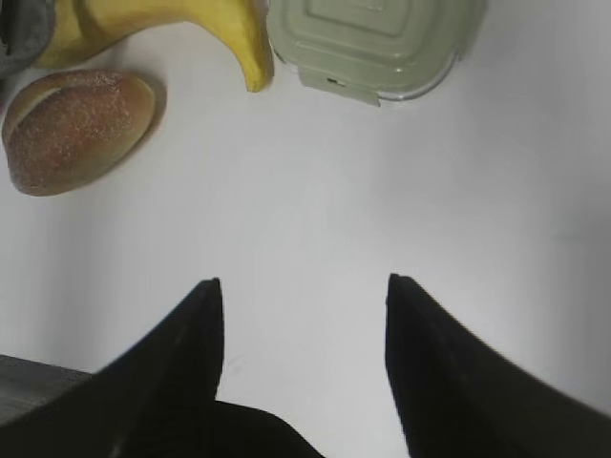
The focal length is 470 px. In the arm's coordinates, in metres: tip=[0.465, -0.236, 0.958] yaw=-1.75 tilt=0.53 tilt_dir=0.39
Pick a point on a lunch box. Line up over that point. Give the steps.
Lunch box: at (377, 42)
Where the gripper would land: (383, 257)
Gap right in the picture ≈ 0.004 m
Gap up in the picture ≈ 0.111 m
Picture right, in the arm's axes = (cos(yaw), sin(yaw)) = (cos(-1.75), sin(-1.75)) = (-0.178, -0.984)
Picture up, in the arm's axes = (-sin(yaw), cos(yaw)) = (0.984, -0.178)
Move = gap right × picture right + gap up × picture up = 0.004 × (-0.178, -0.984) + 0.111 × (0.984, -0.178) = (0.109, -0.024) m
Goal = tip + move = (0.465, -0.236) + (0.109, -0.024) = (0.574, -0.260) m
Length of the move = √(0.109² + (-0.024)²) = 0.112 m
Lined up before the move (within 0.02 m)? 0.112 ≥ 0.02, so no
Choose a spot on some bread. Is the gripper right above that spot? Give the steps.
Bread: at (76, 128)
Where the gripper would land: (383, 257)
Gap right in the picture ≈ -0.180 m
Gap up in the picture ≈ 0.079 m
Picture right, in the arm's axes = (cos(yaw), sin(yaw)) = (cos(-1.75), sin(-1.75)) = (-0.178, -0.984)
Picture up, in the arm's axes = (-sin(yaw), cos(yaw)) = (0.984, -0.178)
Move = gap right × picture right + gap up × picture up = -0.180 × (-0.178, -0.984) + 0.079 × (0.984, -0.178) = (0.110, 0.163) m
Goal = tip + move = (0.465, -0.236) + (0.110, 0.163) = (0.575, -0.073) m
Length of the move = √(0.110² + 0.163²) = 0.197 m
Lined up (within 0.02 m)? 0.197 ≥ 0.02, so no
